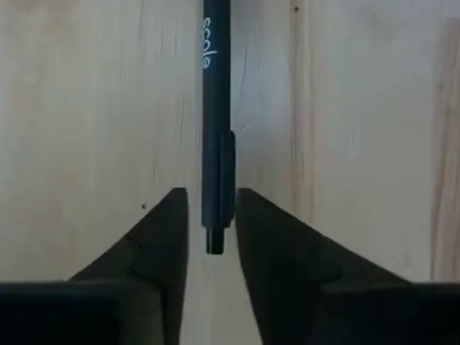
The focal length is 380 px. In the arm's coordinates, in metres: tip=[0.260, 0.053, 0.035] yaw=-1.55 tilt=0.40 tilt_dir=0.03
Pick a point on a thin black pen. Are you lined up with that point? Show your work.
Thin black pen: at (216, 77)
Where the gripper would land: (210, 200)
Error right in the image: about 0.002 m
Error up in the image: about 0.041 m
Image right, in the arm's axes = (cos(yaw), sin(yaw)) = (cos(-1.55), sin(-1.55)) = (0.021, -1.000)
Image up, in the arm's axes = (-sin(yaw), cos(yaw)) = (1.000, 0.021)
Move = error right * image right + error up * image up = 0.002 * (0.021, -1.000) + 0.041 * (1.000, 0.021) = (0.041, -0.001) m
New position = tip + move = (0.260, 0.053) + (0.041, -0.001) = (0.301, 0.052) m
Distance to move = sqrt(0.041^2 + (-0.001)^2) = 0.041 m
Lined up (within 0.02 m)? 0.041 >= 0.02, so no
